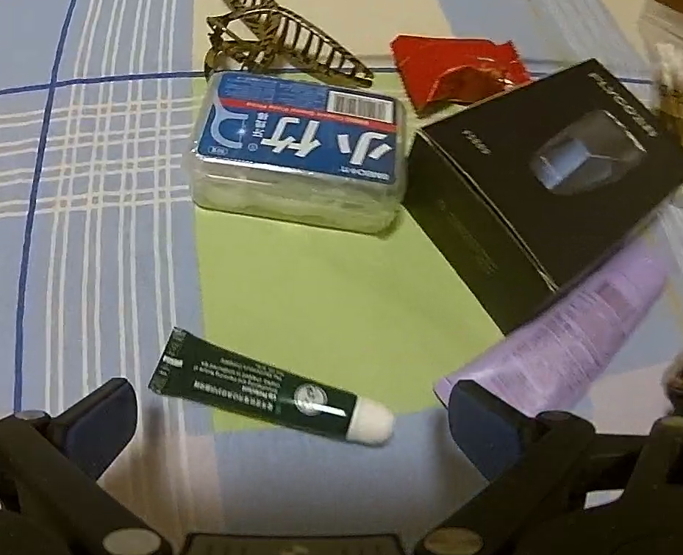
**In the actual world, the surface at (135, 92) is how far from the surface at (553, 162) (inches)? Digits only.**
7.6

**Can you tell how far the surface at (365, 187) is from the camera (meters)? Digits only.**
0.204

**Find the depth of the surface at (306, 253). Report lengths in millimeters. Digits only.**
218

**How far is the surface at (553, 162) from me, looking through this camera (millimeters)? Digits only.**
201

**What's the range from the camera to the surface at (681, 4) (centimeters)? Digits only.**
33.5

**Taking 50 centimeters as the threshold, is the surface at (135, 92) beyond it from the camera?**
No

